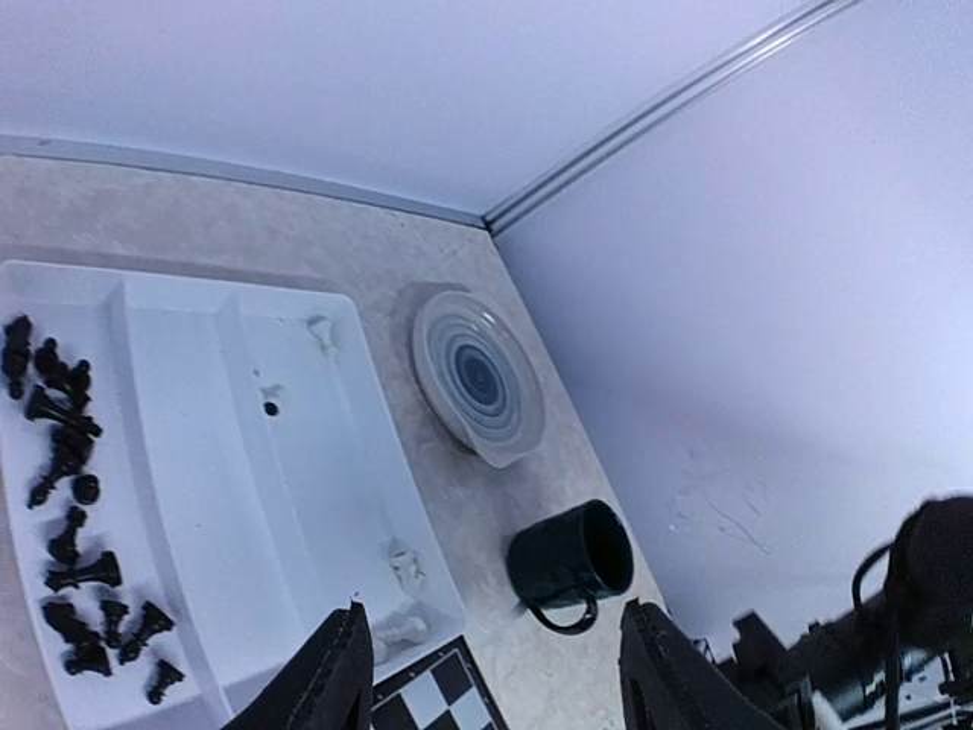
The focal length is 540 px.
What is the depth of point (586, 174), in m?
0.762
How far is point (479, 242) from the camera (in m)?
0.729
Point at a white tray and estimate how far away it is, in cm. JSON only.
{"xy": [248, 520], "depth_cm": 29.5}
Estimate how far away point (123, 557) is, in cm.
22.3
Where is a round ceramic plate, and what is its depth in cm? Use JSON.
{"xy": [478, 379], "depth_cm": 55.1}
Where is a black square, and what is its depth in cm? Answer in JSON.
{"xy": [450, 676], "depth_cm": 33.4}
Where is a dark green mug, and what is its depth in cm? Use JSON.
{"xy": [569, 558], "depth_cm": 42.6}
